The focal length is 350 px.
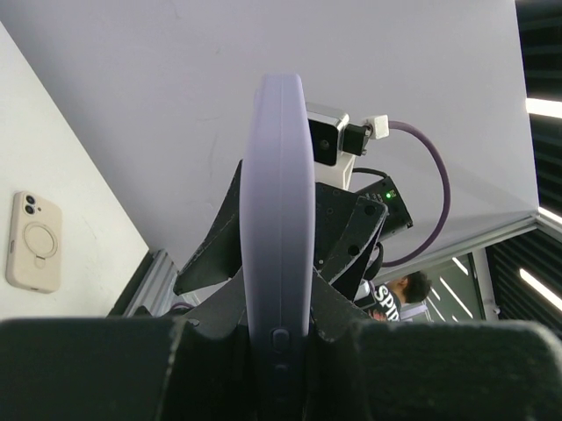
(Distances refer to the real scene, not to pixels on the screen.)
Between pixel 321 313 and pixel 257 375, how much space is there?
0.071ft

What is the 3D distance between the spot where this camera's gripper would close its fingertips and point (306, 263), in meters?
0.080

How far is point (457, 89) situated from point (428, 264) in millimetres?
435

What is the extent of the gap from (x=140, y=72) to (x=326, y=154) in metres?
0.589

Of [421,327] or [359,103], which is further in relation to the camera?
[359,103]

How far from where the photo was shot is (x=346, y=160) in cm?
29.2

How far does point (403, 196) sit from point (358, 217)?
633 mm

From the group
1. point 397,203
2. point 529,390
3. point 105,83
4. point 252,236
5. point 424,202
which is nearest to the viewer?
point 529,390

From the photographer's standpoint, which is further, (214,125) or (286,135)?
(214,125)

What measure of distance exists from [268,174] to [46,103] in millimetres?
755

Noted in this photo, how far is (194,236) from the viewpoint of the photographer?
86.4 cm

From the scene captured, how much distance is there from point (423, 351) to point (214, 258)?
0.222 meters

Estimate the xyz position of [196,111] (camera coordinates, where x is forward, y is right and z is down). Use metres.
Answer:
(0.741, -0.187, -0.225)

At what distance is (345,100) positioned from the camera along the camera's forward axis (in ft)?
2.429

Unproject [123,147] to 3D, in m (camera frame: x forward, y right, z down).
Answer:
(0.763, -0.356, -0.152)

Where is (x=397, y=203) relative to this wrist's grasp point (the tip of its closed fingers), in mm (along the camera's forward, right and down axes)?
(180, 111, -29)

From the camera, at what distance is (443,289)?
4.174 m

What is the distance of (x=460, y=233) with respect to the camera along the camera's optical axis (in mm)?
891

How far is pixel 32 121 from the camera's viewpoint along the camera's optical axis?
590mm

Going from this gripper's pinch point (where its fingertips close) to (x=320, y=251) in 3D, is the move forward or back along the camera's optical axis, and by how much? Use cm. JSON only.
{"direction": "forward", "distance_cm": 11.7}

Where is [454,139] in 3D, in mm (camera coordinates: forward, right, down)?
(786, 394, -175)

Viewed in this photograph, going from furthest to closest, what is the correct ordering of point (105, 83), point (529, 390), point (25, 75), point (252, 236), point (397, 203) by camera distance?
1. point (105, 83)
2. point (25, 75)
3. point (397, 203)
4. point (252, 236)
5. point (529, 390)

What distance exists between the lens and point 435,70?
0.722 meters

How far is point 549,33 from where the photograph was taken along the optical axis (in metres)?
2.043

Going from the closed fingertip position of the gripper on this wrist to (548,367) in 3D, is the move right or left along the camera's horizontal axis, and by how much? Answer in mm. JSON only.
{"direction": "right", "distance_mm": 26}

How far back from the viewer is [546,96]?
2172 mm

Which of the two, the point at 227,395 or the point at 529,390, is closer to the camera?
the point at 529,390
